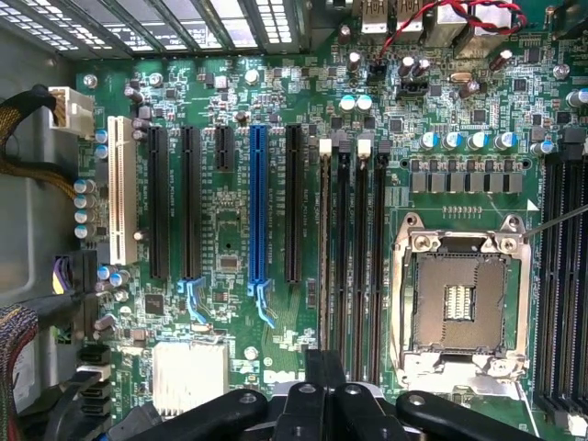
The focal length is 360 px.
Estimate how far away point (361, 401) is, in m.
0.094
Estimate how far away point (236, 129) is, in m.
0.216
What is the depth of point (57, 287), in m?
0.191
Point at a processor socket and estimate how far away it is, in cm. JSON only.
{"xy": [459, 303], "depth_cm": 20.9}
